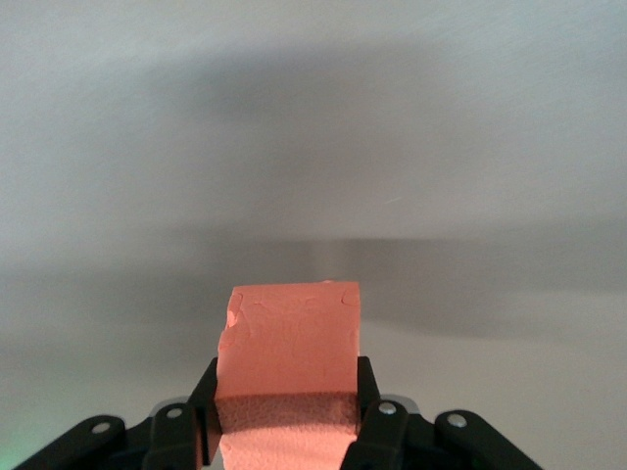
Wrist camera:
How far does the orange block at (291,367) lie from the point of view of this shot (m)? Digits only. 0.136
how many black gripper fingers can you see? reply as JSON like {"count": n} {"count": 2}
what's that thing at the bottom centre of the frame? It's an orange-pink block with a rough-looking surface, held between the gripper's fingers.
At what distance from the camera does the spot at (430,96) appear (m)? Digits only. 0.193
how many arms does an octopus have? Eight arms
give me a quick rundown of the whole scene A black two-finger gripper reaches in from the bottom edge, with an orange-pink block between its fingers. Behind it is a plain greyish surface with soft shadows across it and a faint green tint at the lower left.
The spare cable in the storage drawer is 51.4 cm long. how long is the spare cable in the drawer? The spare cable is 51.4 cm long.
